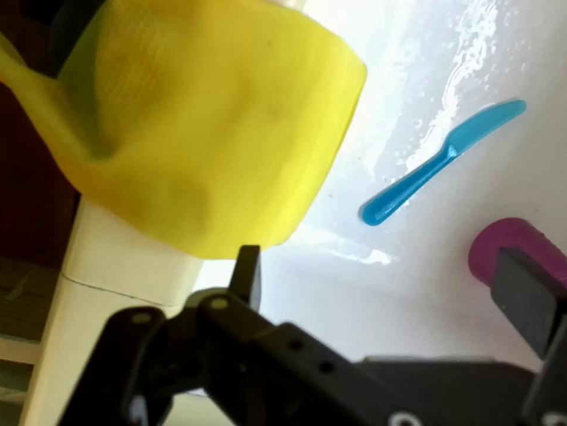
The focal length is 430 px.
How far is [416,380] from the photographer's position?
89 millimetres

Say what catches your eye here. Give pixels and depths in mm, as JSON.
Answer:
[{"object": "draped glove", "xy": [220, 131], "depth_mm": 164}]

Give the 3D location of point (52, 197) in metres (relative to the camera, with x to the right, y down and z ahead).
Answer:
(-0.571, -0.039, 1.086)

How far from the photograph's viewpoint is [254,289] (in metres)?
0.137

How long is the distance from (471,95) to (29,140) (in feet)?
3.289

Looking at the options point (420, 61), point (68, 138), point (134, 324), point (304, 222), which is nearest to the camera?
point (134, 324)

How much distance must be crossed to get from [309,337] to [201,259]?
108 mm

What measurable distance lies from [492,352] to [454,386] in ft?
1.285

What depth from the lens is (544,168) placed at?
0.407 meters

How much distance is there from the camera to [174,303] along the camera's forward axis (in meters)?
0.196

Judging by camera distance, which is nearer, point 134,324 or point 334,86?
point 134,324

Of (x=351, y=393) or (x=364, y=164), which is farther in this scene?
(x=364, y=164)

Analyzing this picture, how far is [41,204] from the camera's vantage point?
109.0 centimetres

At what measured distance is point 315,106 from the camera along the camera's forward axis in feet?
0.611

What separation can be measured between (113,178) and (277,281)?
0.713 feet

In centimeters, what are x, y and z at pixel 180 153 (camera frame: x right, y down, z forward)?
(-3.8, -2.2, 16.2)

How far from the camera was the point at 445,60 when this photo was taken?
35.3 cm

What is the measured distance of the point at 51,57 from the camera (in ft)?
2.784
